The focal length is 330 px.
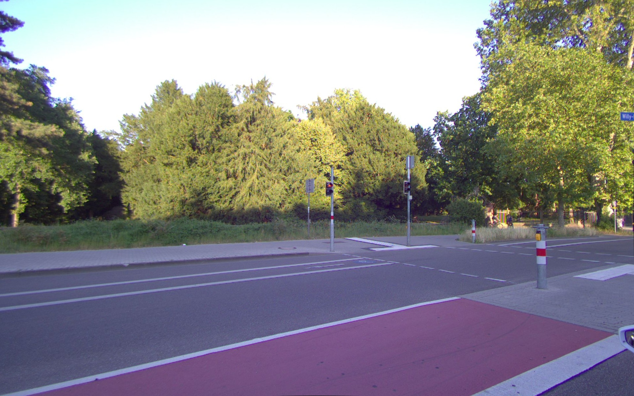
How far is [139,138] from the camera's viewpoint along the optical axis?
39.3 metres

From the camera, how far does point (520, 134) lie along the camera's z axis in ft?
82.5

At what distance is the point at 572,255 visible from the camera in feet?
38.1

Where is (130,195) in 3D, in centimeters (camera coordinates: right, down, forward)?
(-2216, -53, 3807)

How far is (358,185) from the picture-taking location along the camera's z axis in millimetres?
38498

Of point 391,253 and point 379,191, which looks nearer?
point 391,253

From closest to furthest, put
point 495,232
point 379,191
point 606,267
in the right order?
point 606,267, point 495,232, point 379,191

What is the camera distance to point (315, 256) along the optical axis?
11.6m

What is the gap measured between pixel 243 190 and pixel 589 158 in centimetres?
2825

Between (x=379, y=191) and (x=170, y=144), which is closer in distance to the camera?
(x=170, y=144)

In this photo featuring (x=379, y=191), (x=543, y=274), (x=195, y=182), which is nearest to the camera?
(x=543, y=274)

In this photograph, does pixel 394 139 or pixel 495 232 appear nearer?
pixel 495 232

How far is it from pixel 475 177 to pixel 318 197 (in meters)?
25.3

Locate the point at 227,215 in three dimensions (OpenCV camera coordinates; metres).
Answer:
(-10.21, 1.65, 36.19)

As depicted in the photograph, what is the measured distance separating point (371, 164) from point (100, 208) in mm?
61292

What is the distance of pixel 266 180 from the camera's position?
3505 centimetres

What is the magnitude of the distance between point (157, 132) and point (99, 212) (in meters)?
42.9

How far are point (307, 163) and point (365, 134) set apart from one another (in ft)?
34.8

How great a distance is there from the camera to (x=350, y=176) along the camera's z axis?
38518 mm

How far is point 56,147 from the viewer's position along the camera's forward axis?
33001 mm

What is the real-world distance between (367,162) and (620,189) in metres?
23.9

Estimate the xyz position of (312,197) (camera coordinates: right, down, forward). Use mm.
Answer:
(-686, -308, 34082)

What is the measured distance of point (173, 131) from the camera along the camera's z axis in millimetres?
31498
